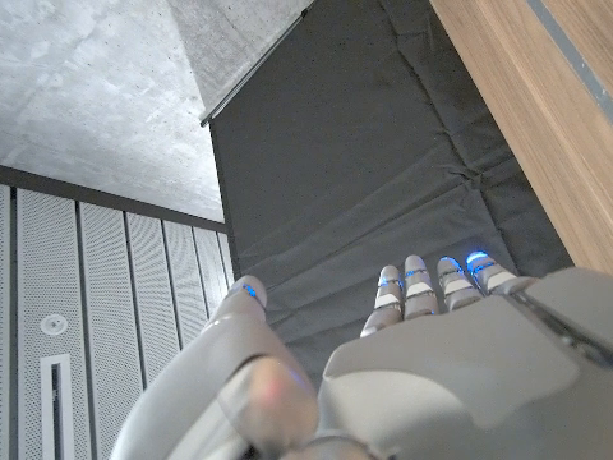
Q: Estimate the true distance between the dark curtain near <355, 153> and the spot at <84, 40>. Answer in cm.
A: 87.5 cm
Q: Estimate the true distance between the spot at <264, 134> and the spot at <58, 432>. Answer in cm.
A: 117.9 cm
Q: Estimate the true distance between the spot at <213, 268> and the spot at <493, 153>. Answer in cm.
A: 174.7 cm
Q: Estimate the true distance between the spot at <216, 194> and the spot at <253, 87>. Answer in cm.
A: 88.7 cm
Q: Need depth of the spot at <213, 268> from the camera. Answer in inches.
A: 76.6 in
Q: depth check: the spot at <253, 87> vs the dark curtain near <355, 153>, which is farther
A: the spot at <253, 87>
